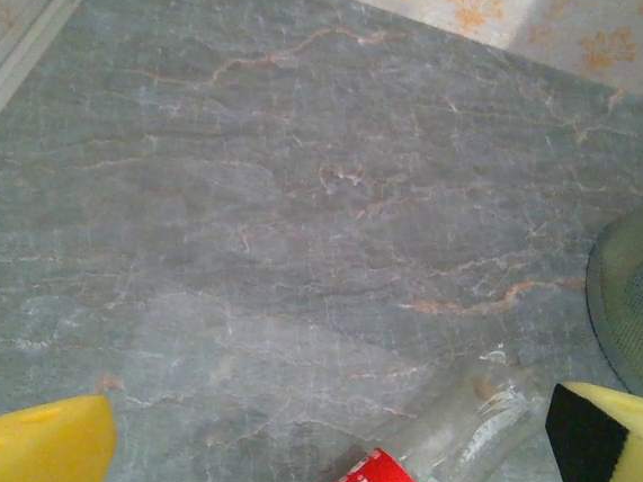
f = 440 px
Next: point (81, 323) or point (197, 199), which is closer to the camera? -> point (81, 323)
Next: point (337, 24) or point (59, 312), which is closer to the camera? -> point (59, 312)
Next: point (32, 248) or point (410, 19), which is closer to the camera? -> point (32, 248)
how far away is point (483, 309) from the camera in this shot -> approx. 36.0 cm
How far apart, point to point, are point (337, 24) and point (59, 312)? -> approx. 37.0 cm
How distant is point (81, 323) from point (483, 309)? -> approx. 30.5 cm
